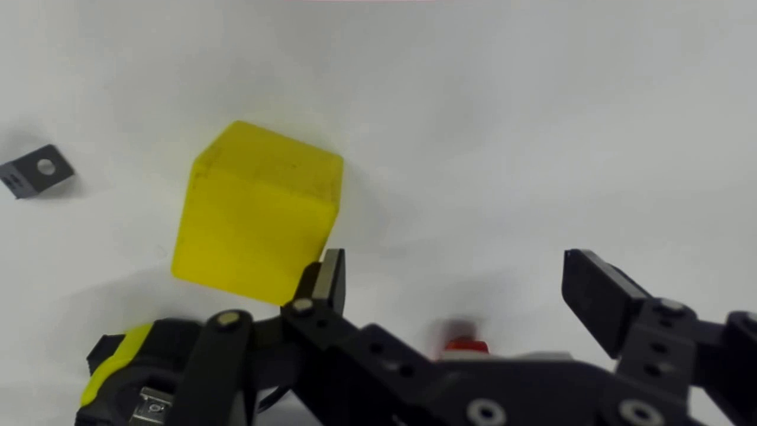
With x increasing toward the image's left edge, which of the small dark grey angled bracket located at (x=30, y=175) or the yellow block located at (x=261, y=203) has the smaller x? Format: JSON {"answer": "the yellow block"}
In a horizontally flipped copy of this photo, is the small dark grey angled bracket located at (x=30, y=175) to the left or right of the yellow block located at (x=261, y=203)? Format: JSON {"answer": "right"}
